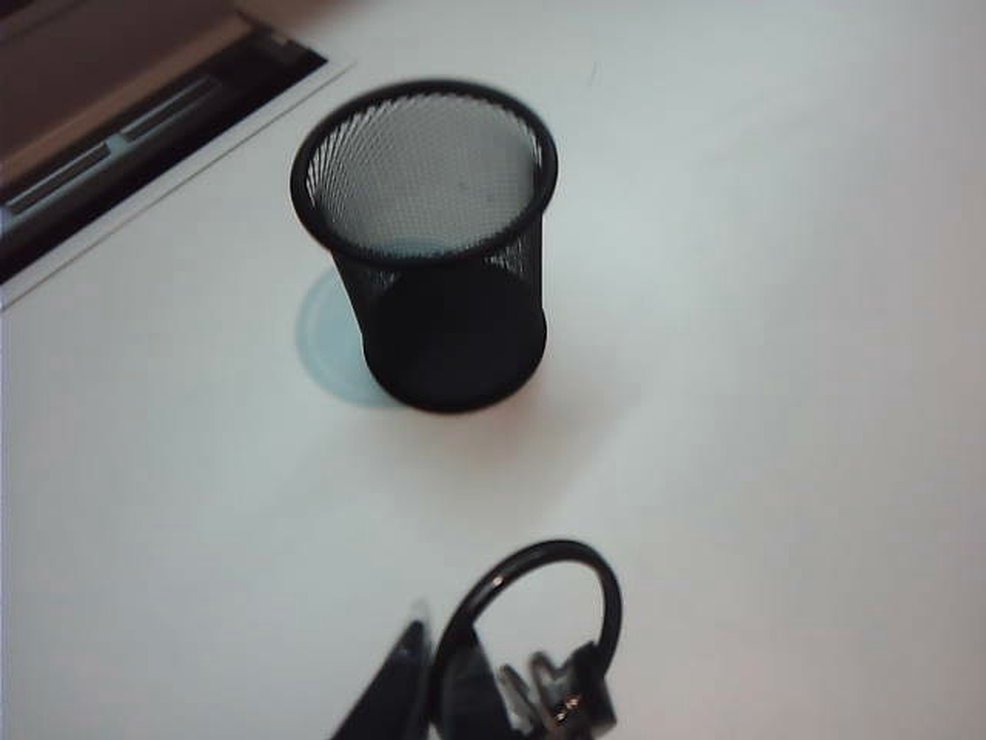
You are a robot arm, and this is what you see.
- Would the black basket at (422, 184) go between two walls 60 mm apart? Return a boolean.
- false
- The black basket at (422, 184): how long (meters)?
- 0.130 m
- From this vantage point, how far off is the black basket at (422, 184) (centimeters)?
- 28.6 cm
